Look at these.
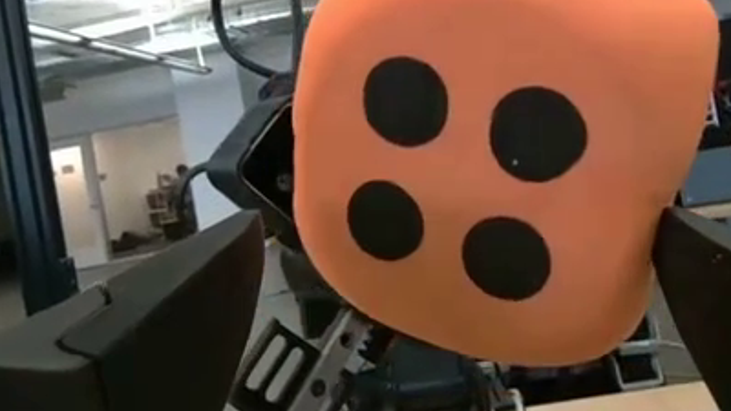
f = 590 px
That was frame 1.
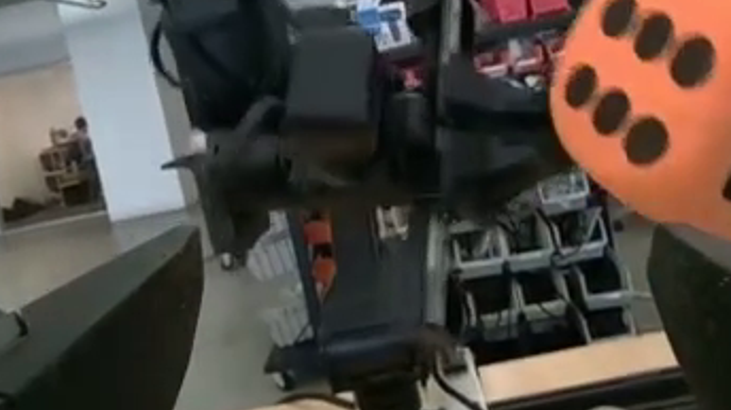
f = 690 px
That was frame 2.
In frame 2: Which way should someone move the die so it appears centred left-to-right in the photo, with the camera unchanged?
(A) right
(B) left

B

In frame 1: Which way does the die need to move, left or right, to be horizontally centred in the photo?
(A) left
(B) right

A

